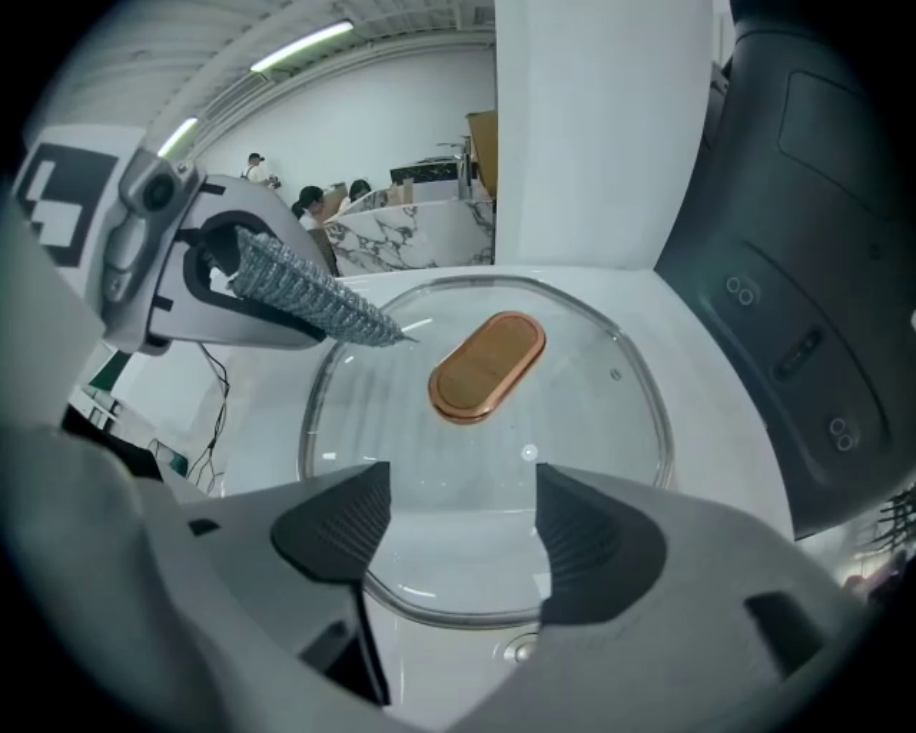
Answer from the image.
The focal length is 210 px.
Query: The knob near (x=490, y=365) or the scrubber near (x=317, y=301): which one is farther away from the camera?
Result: The knob is further away.
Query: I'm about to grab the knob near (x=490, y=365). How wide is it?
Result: I'd estimate 3.4 centimeters.
